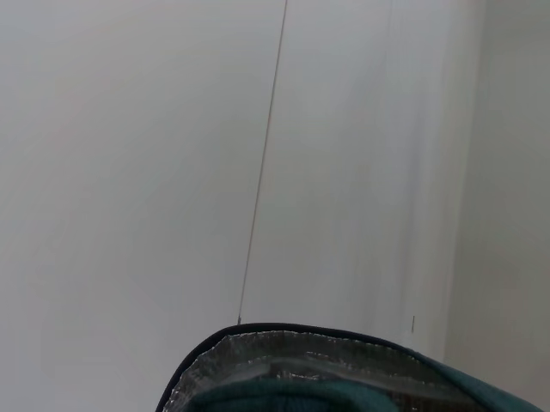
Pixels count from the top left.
the point at [516, 67] further from lens than the point at [126, 363]
True or false?
true
Which is nearest the camera out of the point at [259, 245] and the point at [367, 83]?
point at [259, 245]
At what distance from the camera does the point at [420, 289] appear (cm)?
127.2
